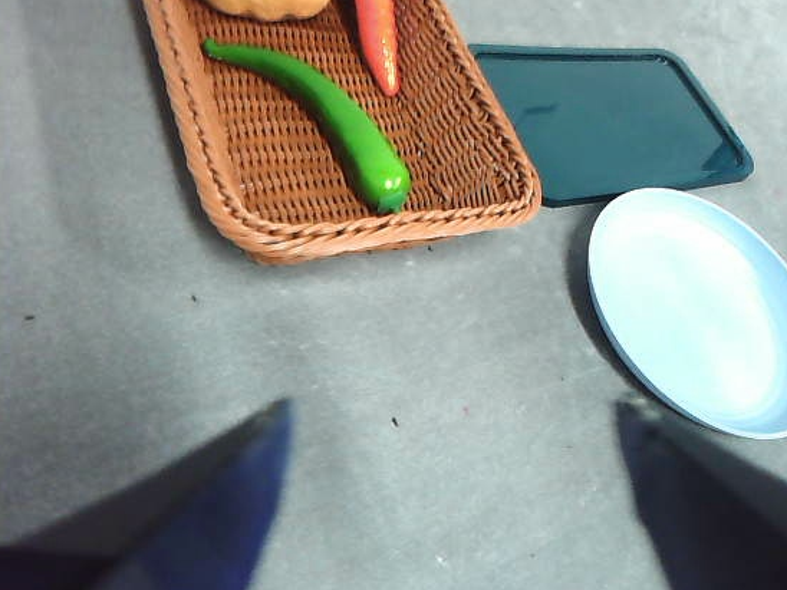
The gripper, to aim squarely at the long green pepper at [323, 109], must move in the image up.
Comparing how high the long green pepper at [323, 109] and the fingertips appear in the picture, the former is higher.
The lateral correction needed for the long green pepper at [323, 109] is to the left.
